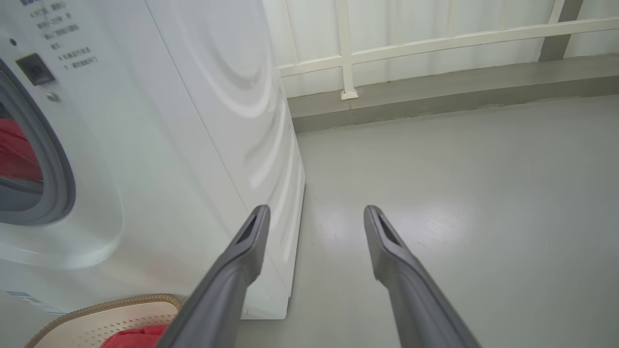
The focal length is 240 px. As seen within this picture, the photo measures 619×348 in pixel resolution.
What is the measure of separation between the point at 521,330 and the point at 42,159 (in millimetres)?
695

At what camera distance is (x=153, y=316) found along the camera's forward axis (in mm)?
408

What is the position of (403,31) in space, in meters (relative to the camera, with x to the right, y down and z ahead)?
(0.395, -0.678, 0.973)

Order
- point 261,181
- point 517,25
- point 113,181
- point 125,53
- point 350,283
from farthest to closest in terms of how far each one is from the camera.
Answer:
point 517,25 > point 350,283 > point 261,181 > point 113,181 > point 125,53

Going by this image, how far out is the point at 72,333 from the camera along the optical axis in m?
0.399

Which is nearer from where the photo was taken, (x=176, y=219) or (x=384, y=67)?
(x=176, y=219)

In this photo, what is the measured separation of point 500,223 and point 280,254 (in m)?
0.501

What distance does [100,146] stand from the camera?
0.204 m

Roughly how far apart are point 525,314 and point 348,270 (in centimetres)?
31.5

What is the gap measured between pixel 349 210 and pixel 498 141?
0.555 metres

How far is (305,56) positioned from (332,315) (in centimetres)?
104.4

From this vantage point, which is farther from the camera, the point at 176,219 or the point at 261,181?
the point at 261,181

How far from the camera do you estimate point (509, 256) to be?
0.469 metres

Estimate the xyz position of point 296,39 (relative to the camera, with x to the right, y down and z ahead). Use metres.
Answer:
(-0.051, -0.668, 1.022)

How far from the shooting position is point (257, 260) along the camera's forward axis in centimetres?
8.6

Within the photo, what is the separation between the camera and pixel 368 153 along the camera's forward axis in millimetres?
852

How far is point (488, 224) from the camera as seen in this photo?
53.5cm

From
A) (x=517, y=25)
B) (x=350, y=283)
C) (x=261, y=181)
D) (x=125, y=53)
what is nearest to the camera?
(x=125, y=53)

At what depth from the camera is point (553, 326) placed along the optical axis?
1.199ft

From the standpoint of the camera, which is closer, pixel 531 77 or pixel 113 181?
pixel 113 181

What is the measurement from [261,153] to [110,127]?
230mm

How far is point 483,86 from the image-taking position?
36.31 inches

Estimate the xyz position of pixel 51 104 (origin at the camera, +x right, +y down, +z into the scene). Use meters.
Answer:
(-0.228, -0.079, 0.200)
